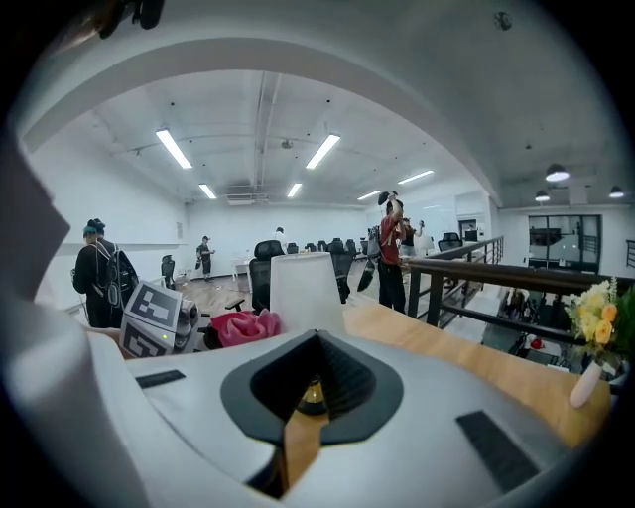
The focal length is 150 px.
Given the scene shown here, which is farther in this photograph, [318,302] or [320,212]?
[320,212]

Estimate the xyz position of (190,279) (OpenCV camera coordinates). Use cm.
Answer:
(-472.0, 100.4, 458.4)

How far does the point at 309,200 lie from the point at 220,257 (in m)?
3.95

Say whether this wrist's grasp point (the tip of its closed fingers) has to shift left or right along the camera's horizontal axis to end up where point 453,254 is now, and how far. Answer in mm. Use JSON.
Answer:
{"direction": "right", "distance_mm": 1139}

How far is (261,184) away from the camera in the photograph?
4722mm

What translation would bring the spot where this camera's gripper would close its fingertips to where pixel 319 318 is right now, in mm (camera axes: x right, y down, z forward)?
(13, 55, 125)

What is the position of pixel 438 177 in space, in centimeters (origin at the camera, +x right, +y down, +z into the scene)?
(374.0, -232.0, 356.4)

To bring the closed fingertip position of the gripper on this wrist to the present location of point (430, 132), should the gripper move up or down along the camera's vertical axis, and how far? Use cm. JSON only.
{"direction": "up", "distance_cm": 120.8}

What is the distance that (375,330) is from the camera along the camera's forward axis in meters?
0.58

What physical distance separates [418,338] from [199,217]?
653.6cm

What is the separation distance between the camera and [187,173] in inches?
119.50

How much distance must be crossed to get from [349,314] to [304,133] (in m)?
3.49

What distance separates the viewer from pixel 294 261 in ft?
0.78

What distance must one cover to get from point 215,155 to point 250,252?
10.714 ft

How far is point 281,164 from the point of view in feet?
12.58

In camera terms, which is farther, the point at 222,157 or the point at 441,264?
the point at 222,157

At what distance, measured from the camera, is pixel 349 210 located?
6190 millimetres

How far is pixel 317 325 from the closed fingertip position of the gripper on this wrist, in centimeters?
13.8

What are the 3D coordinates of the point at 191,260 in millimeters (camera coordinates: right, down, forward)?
(-4630, 297, 4642)

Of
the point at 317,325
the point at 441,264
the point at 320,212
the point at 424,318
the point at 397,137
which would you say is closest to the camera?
the point at 317,325

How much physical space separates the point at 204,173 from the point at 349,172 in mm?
4479

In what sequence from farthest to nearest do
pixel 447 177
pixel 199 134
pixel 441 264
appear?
1. pixel 447 177
2. pixel 199 134
3. pixel 441 264

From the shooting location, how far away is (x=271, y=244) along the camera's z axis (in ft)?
5.04

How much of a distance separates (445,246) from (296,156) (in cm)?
403.1

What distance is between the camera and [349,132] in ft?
9.00

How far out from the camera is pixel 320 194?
18.410 ft

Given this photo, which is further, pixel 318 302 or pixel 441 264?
pixel 441 264
